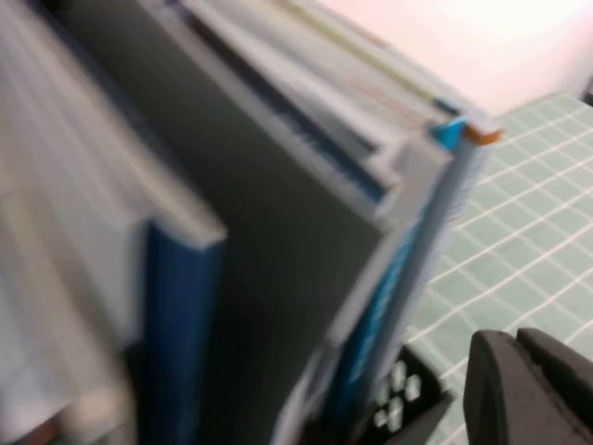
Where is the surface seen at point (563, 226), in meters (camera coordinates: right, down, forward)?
(0.333, -0.003, 0.718)

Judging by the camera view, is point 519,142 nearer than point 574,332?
No

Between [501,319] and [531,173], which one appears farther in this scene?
[531,173]

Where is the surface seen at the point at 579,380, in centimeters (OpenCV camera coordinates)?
(4.5, 2.5, 9.2)

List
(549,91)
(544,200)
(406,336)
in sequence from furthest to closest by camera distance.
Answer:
(549,91), (544,200), (406,336)

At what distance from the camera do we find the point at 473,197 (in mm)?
743

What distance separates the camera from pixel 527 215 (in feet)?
2.387

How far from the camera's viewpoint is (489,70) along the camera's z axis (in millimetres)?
823

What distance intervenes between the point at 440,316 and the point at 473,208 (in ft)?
0.685

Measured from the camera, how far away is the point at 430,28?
664 mm

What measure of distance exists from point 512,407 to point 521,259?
0.616 meters

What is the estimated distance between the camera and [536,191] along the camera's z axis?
2.545 feet

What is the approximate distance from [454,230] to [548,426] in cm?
62.4

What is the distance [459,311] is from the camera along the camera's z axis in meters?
0.581

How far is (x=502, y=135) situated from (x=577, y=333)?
0.401 metres

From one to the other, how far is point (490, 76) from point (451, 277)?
37.1 cm

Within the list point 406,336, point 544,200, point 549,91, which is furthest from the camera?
point 549,91

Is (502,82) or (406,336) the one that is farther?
(502,82)

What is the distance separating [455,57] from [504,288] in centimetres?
31.3

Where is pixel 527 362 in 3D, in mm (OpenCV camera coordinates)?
(39, 23, 97)

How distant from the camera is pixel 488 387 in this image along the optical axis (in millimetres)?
100

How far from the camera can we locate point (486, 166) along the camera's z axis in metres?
0.809

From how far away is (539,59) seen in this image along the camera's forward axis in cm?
92.0
